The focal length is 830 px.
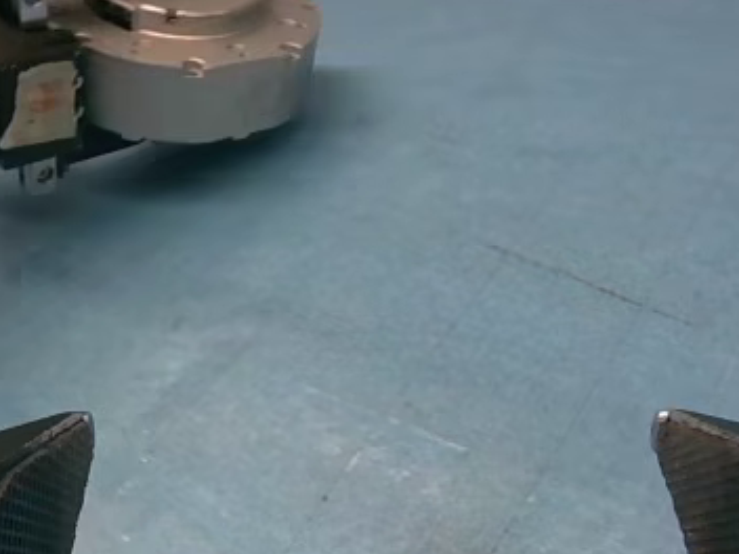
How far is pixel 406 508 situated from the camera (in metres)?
0.181

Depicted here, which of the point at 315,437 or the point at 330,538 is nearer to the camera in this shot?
the point at 330,538

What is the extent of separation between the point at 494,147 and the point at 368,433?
0.139 m

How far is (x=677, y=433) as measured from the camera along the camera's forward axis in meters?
0.102

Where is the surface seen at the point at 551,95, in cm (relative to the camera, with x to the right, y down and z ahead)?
(6.8, -6.8, 32.8)

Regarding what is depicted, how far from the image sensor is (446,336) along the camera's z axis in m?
0.226

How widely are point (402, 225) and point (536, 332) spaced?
0.224 feet

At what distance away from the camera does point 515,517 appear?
0.176 m

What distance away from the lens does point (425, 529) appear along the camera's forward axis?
0.176 metres

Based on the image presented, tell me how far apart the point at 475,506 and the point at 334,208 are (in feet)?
0.440

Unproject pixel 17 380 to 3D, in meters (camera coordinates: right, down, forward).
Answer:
(-0.105, 0.031, 0.237)

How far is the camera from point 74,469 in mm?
92

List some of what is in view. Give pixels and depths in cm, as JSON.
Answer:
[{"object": "closed motor housing", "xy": [196, 49], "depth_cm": 26.0}]

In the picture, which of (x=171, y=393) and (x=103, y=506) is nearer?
(x=103, y=506)

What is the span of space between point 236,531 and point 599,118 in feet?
0.671

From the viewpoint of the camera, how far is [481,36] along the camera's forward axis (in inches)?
14.69

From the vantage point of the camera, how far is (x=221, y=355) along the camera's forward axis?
0.234m

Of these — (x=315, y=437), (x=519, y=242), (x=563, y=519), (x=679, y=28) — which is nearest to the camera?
(x=563, y=519)
